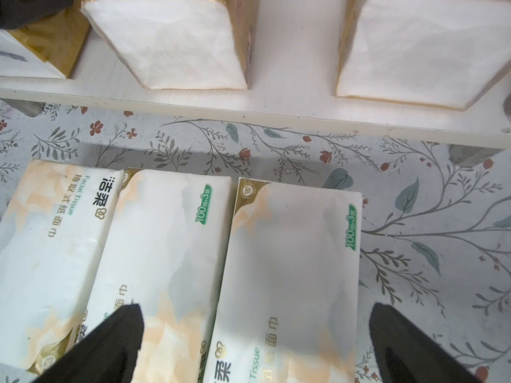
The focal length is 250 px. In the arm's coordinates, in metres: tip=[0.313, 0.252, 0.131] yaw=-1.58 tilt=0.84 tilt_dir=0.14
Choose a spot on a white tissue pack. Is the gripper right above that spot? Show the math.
White tissue pack: at (19, 318)
Going straight down, the gripper lands at: (271, 306)
Offset right in the image ~ -0.170 m
Offset up in the image ~ -0.011 m
Image right, in the arm's axes = (cos(yaw), sin(yaw)) = (cos(-1.58), sin(-1.58)) = (-0.009, -1.000)
Image up, in the arm's axes = (-sin(yaw), cos(yaw)) = (1.000, -0.009)
Move = offset right * image right + offset up * image up = -0.170 * (-0.009, -1.000) + (-0.011) * (1.000, -0.009) = (-0.009, 0.170) m
Goal = tip + move = (0.313, 0.252) + (-0.009, 0.170) = (0.304, 0.422) m
Length of the move = sqrt((-0.009)**2 + 0.170**2) = 0.170 m
Lined up (within 0.02 m)? 0.170 >= 0.02, so no
